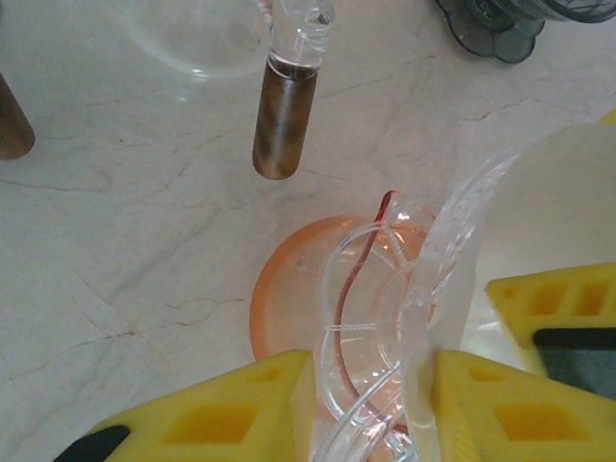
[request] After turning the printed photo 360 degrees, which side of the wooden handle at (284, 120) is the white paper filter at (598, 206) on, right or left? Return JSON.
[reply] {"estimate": "right"}
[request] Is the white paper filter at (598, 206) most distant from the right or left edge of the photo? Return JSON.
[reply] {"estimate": "left"}
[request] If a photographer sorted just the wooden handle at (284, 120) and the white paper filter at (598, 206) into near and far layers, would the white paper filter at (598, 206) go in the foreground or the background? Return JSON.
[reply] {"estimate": "the foreground"}
